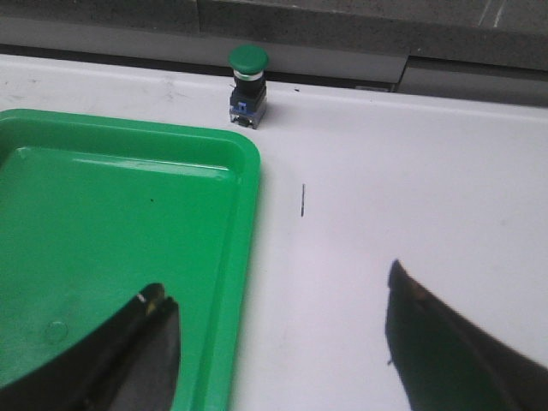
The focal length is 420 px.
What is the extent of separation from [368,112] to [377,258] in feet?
0.605

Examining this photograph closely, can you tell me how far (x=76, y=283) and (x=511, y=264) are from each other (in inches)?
14.14

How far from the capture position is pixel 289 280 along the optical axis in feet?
1.126

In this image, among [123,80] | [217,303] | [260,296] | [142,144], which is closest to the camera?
[217,303]

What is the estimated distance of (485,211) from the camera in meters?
0.397

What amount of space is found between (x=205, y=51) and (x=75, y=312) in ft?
0.999

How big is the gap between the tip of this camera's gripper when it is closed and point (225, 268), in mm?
206

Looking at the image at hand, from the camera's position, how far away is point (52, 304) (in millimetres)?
320

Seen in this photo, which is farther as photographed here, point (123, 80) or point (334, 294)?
point (123, 80)

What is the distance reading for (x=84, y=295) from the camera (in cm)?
32.5

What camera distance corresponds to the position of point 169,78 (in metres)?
0.487

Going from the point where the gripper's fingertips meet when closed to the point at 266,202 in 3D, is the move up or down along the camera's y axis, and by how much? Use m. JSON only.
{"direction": "up", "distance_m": 0.026}

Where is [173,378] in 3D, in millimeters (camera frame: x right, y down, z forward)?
(-25, 47, 110)

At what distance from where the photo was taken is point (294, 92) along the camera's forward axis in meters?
0.485

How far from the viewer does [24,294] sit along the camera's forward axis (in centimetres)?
32.3

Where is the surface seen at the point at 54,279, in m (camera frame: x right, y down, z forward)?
(-0.169, 0.065, 0.331)

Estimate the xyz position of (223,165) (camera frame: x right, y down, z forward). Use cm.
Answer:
(-4.7, -2.9, 40.6)

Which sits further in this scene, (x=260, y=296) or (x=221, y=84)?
(x=221, y=84)

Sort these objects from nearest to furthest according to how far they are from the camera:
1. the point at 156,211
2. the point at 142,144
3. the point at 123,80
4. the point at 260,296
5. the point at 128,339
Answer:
1. the point at 128,339
2. the point at 260,296
3. the point at 156,211
4. the point at 142,144
5. the point at 123,80

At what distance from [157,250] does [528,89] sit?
441 millimetres

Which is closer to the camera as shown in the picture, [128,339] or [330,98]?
[128,339]

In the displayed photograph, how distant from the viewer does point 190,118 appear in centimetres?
45.0

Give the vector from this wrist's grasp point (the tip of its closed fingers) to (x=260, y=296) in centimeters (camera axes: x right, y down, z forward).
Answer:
(-1.1, 4.8, 21.6)

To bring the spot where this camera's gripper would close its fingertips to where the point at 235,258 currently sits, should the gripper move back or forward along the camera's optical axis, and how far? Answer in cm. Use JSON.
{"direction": "forward", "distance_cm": 20.3}

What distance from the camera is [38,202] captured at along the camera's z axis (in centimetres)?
37.3

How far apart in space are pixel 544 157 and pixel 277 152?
27.9 centimetres

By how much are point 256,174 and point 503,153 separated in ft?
0.876
